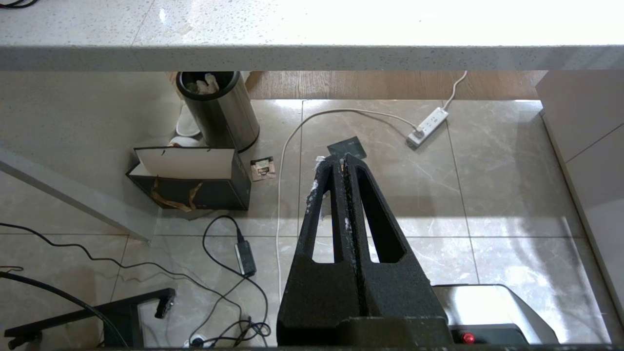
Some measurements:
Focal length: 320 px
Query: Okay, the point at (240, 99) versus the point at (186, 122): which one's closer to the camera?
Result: the point at (240, 99)
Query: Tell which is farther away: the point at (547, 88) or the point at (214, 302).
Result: the point at (547, 88)
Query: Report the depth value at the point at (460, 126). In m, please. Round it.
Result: 1.32 meters
